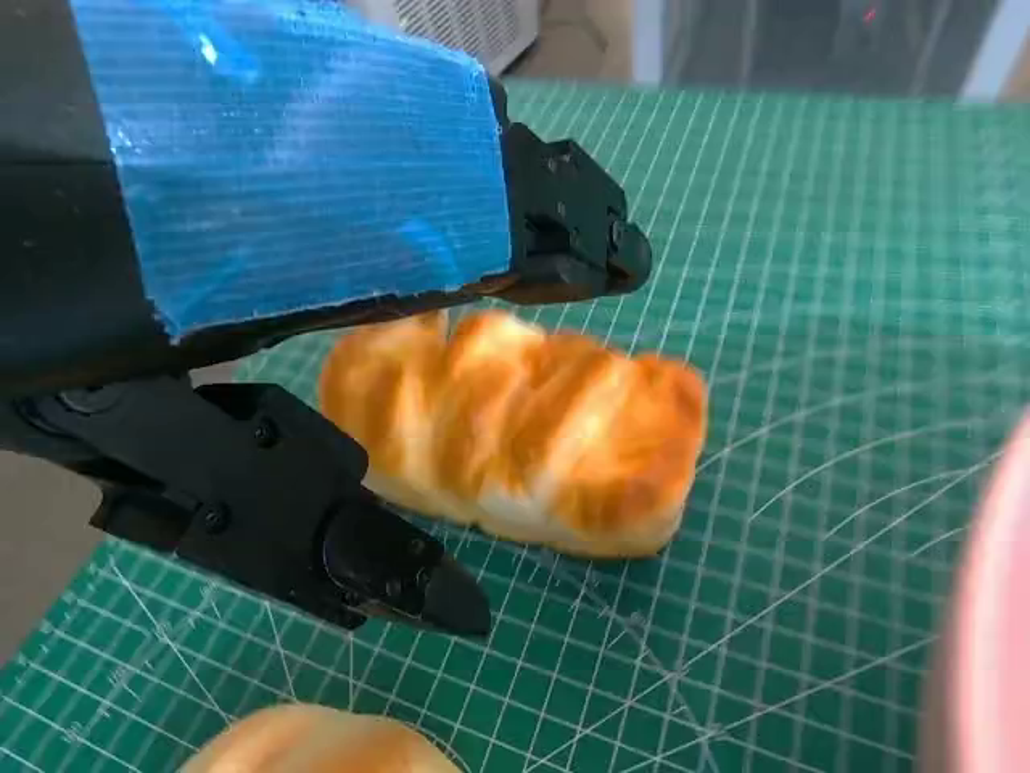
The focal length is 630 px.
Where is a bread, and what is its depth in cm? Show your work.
Pixel: (527, 434)
Endpoints: (323, 374), (693, 478)
Apparent span = √((693 − 323)² + (478 − 374)²) = 384 px
True span ≈ 10.5 cm
Distance from the camera = focal length × true span / apparent span = 630 × 10.5 / 384 = 17.2 cm
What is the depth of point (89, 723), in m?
0.171
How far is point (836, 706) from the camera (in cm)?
14.6
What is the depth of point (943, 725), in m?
0.062
